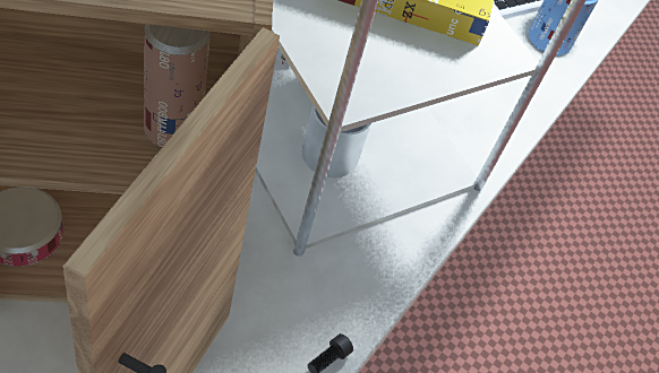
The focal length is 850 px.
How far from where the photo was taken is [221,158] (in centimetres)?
60.7

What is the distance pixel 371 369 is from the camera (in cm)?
160.5

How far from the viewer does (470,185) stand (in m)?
1.10

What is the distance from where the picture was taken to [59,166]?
75.5 centimetres

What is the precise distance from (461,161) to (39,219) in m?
0.53

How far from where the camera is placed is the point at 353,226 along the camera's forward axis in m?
1.04

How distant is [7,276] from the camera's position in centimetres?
92.0

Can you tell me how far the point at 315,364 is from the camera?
915 millimetres

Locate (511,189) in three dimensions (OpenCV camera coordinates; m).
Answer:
(0.414, 0.007, 1.917)

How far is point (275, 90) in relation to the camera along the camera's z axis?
114.0cm

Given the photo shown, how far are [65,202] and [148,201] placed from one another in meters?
0.52

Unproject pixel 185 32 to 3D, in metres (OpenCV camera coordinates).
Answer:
(-0.117, -0.126, 0.691)

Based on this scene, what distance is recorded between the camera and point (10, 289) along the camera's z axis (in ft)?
2.99

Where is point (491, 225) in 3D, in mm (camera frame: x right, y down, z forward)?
(356, 86, 1848)
